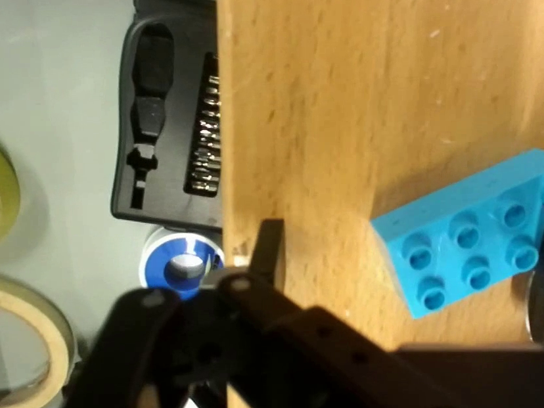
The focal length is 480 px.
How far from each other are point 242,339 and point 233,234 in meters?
0.05

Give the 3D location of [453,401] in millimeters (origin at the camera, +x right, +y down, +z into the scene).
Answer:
(27, 29, 68)

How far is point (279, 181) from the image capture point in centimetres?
15.5

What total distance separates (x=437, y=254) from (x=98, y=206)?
0.738 feet

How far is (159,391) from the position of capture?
0.09 metres

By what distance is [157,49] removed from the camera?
264 mm

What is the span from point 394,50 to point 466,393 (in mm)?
103

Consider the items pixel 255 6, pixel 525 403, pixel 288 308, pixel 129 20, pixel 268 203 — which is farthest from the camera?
pixel 129 20

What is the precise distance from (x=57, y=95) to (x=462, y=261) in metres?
0.24

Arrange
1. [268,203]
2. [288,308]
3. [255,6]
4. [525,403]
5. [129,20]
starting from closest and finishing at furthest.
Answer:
[525,403], [288,308], [255,6], [268,203], [129,20]

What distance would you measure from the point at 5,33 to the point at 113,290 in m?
0.16

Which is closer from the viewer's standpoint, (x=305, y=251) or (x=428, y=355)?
(x=428, y=355)

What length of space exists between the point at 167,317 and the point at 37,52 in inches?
9.06

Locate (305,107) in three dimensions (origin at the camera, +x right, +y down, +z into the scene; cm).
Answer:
(1.1, -3.0, 14.7)

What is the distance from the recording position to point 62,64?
0.923 feet

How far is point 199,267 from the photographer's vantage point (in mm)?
323

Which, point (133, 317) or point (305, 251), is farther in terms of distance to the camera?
point (305, 251)

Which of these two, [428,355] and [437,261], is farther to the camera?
[437,261]

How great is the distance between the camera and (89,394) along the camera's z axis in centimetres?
8.3

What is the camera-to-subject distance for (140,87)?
0.27m

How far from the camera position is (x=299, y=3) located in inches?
5.42

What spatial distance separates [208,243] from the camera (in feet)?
1.01

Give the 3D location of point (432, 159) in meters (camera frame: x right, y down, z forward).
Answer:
(0.054, -0.015, 0.156)
